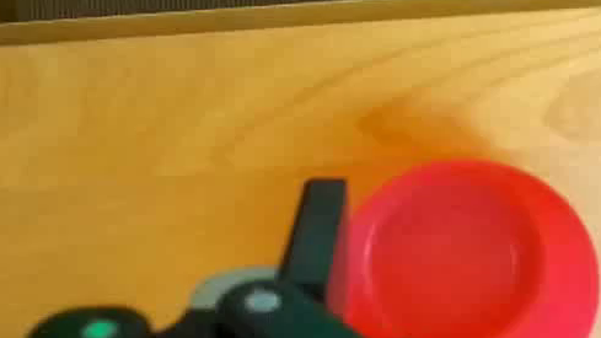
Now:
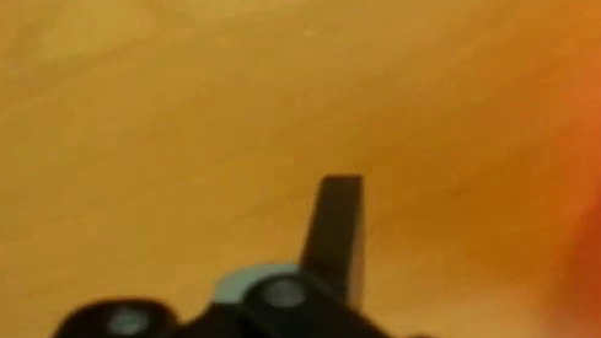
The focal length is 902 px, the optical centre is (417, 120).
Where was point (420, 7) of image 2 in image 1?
[353, 178]
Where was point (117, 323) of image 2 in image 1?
on the gripper
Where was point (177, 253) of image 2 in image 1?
[214, 280]
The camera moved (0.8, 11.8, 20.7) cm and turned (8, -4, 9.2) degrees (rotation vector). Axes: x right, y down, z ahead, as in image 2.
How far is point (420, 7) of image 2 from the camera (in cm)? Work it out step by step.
Same point in image 1: (353, 178)
Lens distortion: small
Corrected for the turn = (353, 178) rotated by (-8, 4, -9.2) degrees = (436, 310)
Shift in y = 310 − 7 = 303 px
Pixels from centre = 310 − 120 = 190 px
Depth = (focal length × move down − pixels from centre × move ahead) ÷ shift = (902 × 11.8 − 190 × 20.7) ÷ 303 = (10643.6 − 3933) ÷ 303 = 6710.6 ÷ 303 = 22.1 cm
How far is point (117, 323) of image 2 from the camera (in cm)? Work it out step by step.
Same point in image 1: it moves with the camera, so can't triangulate
Depth by eye ≈ 10.8 cm
